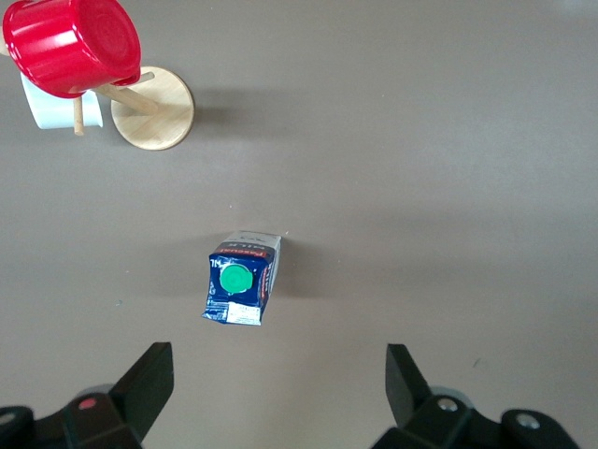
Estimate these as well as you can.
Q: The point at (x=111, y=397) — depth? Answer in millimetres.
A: 113 millimetres
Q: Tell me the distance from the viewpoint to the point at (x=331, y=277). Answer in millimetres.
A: 606 millimetres
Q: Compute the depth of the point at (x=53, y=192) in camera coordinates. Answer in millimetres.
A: 579 millimetres
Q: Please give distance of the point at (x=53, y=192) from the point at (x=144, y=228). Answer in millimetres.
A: 155 millimetres
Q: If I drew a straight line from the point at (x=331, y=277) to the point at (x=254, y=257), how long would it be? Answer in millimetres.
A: 224 millimetres
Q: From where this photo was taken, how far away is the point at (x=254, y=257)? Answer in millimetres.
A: 413 millimetres
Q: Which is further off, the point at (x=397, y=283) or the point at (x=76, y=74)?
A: the point at (x=397, y=283)
